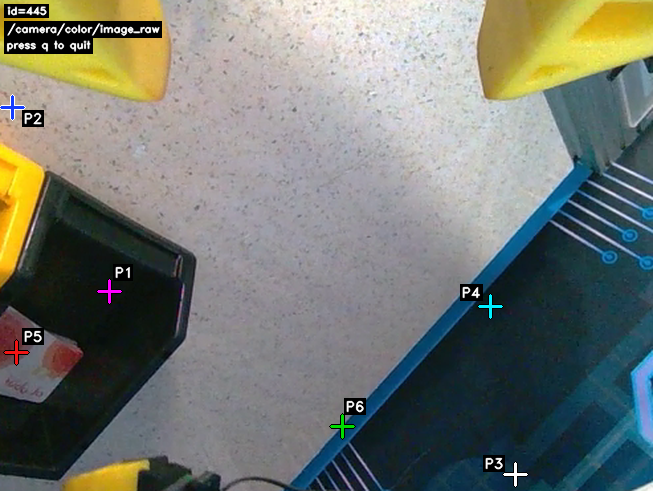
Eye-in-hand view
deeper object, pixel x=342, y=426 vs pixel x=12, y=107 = Pixel x=342, y=426.
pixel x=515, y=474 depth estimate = 0.603 metres.
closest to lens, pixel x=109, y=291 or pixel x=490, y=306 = Pixel x=109, y=291.
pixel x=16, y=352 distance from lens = 0.364 metres.
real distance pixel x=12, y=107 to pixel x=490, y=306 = 0.601 metres.
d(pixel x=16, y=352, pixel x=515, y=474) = 0.543 metres.
